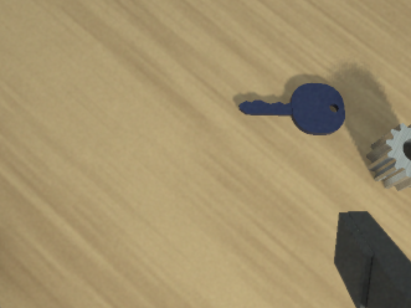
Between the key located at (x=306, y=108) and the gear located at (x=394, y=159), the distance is 4.2cm.
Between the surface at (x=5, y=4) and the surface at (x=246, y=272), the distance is 15.5cm.
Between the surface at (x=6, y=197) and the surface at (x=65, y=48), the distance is 6.9cm.
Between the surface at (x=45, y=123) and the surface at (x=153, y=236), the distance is 6.4cm.
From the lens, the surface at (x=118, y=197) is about 21.7cm away.
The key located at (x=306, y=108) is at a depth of 23.6cm.
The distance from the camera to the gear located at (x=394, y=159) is 21.8cm.
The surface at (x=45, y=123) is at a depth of 22.1cm.
